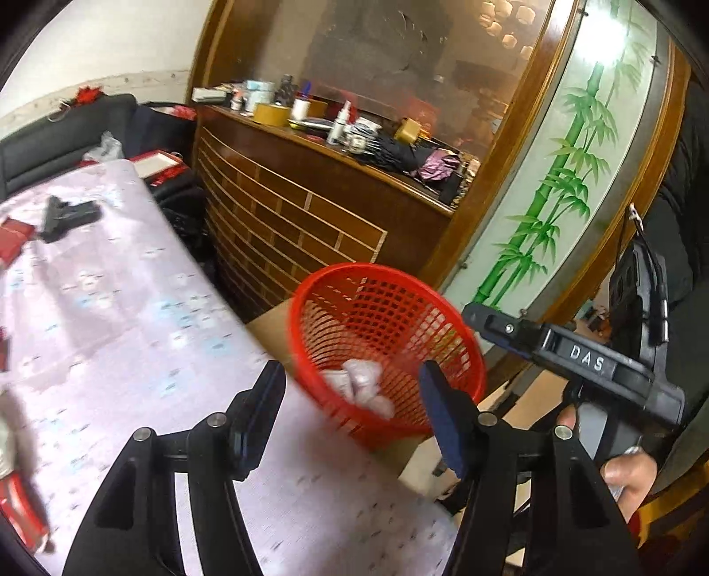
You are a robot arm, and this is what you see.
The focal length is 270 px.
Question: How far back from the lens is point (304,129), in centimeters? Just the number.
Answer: 60.0

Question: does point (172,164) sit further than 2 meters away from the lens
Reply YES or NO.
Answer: NO.

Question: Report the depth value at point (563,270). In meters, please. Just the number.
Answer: 0.472

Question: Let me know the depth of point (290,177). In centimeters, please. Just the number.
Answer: 61.9

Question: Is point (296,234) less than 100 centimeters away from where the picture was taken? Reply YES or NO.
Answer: YES.

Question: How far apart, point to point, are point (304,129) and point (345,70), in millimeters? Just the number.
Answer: 251

